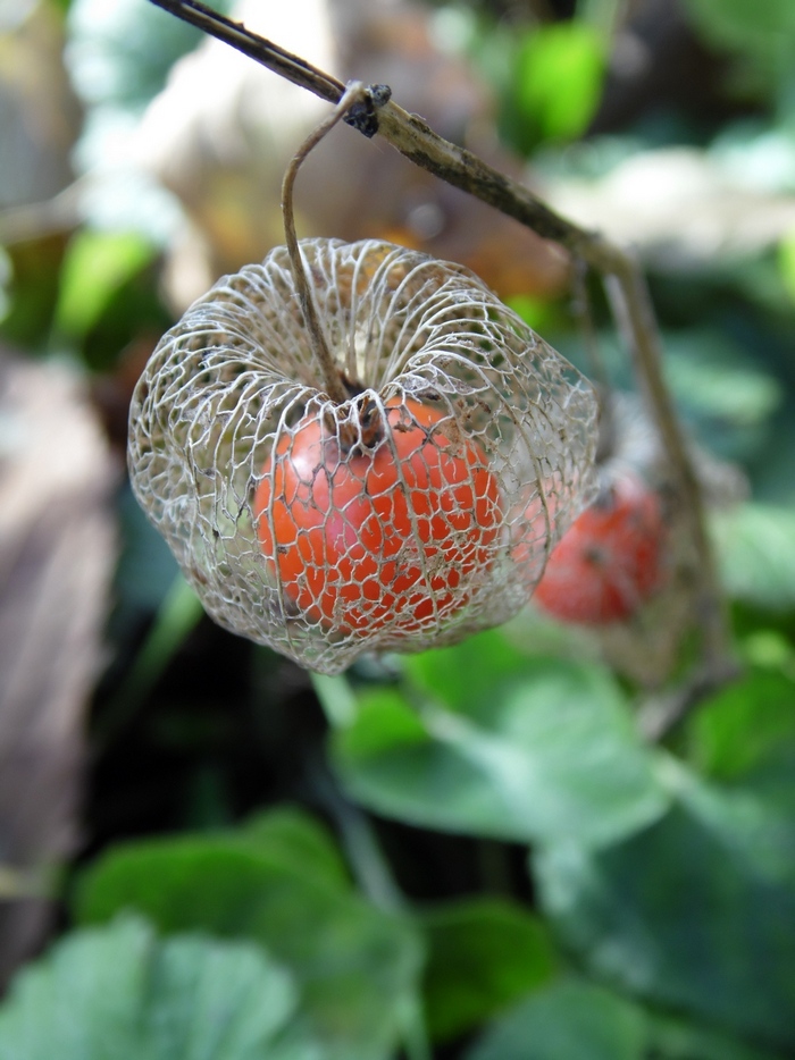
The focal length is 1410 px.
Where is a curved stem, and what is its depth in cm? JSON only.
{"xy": [295, 251], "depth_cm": 9.1}
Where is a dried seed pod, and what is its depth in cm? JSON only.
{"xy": [361, 464], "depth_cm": 9.9}
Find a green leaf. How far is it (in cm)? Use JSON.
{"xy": [501, 748], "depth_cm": 16.4}
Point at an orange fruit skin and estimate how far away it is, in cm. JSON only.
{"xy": [377, 521], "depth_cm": 9.5}
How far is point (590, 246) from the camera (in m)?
0.109
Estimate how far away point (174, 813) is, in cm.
20.5
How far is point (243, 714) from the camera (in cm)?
21.4
